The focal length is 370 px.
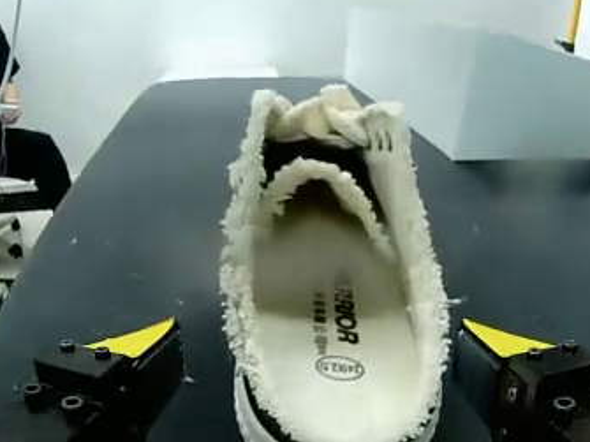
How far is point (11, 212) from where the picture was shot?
1495 mm

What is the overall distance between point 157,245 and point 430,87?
0.33m

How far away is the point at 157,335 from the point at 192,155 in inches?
10.22

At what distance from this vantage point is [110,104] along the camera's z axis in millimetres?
1380

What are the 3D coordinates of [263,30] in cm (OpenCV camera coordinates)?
(-13.4, -73.7, 131.4)

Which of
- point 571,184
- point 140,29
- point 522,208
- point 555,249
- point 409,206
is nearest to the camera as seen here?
point 409,206

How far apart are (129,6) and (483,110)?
138.0 centimetres

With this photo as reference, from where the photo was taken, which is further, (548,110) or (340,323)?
(548,110)

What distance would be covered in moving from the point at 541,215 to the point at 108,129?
1.61 meters

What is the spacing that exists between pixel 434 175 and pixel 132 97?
1408mm

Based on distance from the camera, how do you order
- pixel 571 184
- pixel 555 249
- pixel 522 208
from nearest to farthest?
pixel 555 249, pixel 522 208, pixel 571 184

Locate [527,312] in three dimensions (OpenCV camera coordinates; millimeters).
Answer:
(132, 55, 179)

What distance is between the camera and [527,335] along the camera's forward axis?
165 mm

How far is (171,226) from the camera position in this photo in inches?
9.59

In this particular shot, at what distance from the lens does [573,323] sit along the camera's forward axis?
0.17 m

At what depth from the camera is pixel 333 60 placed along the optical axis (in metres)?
1.44

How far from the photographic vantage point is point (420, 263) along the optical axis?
12.5cm

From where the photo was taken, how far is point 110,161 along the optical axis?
331mm

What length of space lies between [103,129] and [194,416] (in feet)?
5.25

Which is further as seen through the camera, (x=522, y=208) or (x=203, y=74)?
(x=203, y=74)

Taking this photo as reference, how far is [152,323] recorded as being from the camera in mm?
171

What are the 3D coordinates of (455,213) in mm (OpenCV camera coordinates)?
(123, -4, 269)
